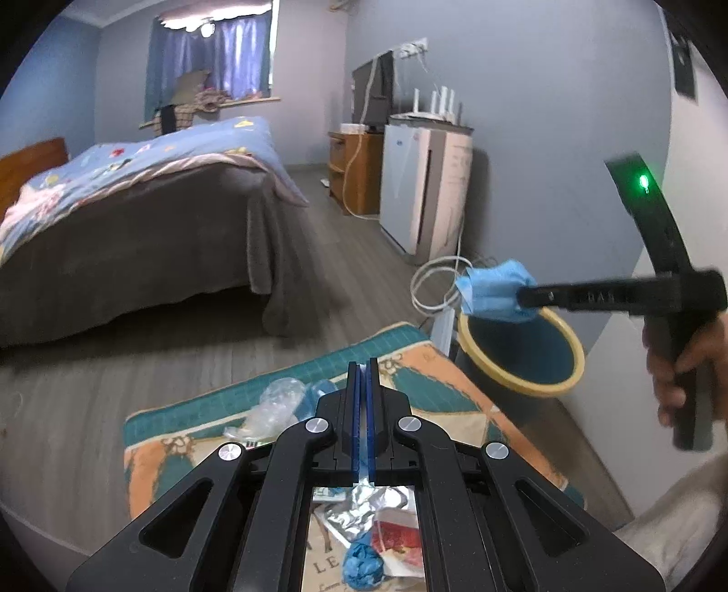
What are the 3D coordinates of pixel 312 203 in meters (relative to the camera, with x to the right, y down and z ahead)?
(-0.353, -0.661, 1.813)

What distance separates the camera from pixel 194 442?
0.920ft

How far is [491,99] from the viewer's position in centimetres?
79.1

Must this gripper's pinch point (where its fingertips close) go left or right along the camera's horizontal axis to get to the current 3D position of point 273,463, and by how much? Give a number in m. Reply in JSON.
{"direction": "left", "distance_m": 0.024}

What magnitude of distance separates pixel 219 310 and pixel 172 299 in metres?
0.20

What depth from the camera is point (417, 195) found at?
3.235 feet

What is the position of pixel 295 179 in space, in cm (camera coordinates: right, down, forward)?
(-66.5, -117.9, 248.8)

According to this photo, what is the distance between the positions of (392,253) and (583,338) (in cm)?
86.0

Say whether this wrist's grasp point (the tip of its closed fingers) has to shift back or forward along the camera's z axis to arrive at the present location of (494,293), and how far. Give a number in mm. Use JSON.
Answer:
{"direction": "forward", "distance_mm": 91}

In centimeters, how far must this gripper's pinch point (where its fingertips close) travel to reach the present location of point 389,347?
30.9

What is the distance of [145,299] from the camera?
63.7cm

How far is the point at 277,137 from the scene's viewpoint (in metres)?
2.59

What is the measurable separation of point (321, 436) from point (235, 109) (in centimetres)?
328.9

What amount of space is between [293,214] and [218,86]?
259.6 cm

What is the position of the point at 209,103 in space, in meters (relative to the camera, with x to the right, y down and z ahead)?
(-1.613, -2.061, 2.048)

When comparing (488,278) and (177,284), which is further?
(177,284)

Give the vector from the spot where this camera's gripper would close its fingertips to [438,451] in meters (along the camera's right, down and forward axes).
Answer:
(0.020, 0.006, -0.064)

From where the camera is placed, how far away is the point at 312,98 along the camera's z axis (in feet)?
8.00

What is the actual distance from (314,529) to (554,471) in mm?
307

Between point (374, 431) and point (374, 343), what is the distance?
363 mm

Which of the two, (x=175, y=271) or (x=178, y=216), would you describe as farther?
(x=175, y=271)

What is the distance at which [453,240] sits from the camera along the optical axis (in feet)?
3.74

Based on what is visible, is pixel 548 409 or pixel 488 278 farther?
pixel 548 409

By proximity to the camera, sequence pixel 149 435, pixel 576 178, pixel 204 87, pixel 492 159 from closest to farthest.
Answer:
1. pixel 149 435
2. pixel 576 178
3. pixel 492 159
4. pixel 204 87

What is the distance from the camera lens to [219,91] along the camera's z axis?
225.5 cm

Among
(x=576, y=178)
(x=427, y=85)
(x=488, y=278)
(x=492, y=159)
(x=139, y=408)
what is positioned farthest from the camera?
(x=427, y=85)

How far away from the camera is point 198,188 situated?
0.56 m
